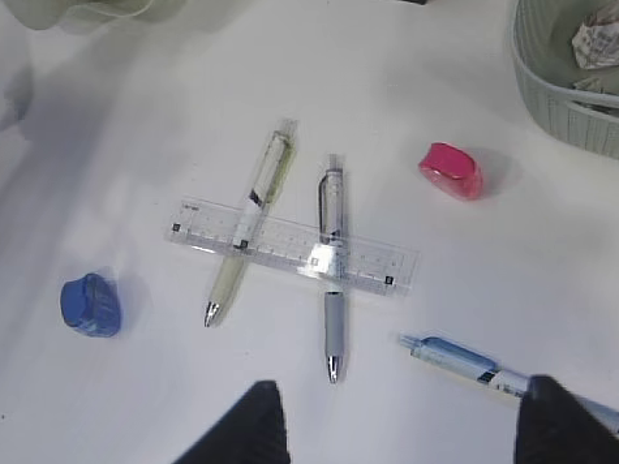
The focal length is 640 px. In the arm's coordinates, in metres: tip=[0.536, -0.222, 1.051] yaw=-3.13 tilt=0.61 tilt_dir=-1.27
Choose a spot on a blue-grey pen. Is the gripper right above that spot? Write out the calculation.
Blue-grey pen: at (435, 351)
Spot straight below the gripper: (475, 373)
Offset right in the image ≈ -0.023 m
Offset up in the image ≈ 0.013 m
Image right, in the arm's axes = (cos(yaw), sin(yaw)) = (cos(-3.13), sin(-3.13)) = (-1.000, -0.012)
Image up, in the arm's axes = (-sin(yaw), cos(yaw)) = (0.012, -1.000)
Move = offset right · image right + offset up · image up = -0.023 · (-1.000, -0.012) + 0.013 · (0.012, -1.000) = (0.023, -0.013) m
Target = tip + move = (0.536, -0.222) + (0.023, -0.013) = (0.559, -0.235) m
Length of the move = √(0.023² + (-0.013)²) = 0.026 m
Lined up (within 0.02 m)? 0.026 ≥ 0.02, so no
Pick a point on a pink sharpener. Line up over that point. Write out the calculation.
Pink sharpener: at (447, 166)
Spot straight below the gripper: (475, 373)
Offset right in the image ≈ -0.012 m
Offset up in the image ≈ 0.122 m
Image right, in the arm's axes = (cos(yaw), sin(yaw)) = (cos(-3.13), sin(-3.13)) = (-1.000, -0.012)
Image up, in the arm's axes = (-sin(yaw), cos(yaw)) = (0.012, -1.000)
Move = offset right · image right + offset up · image up = -0.012 · (-1.000, -0.012) + 0.122 · (0.012, -1.000) = (0.013, -0.122) m
Target = tip + move = (0.536, -0.222) + (0.013, -0.122) = (0.549, -0.344) m
Length of the move = √(0.013² + (-0.122)²) = 0.123 m
Lined up already (within 0.02 m)? 0.123 ≥ 0.02, so no
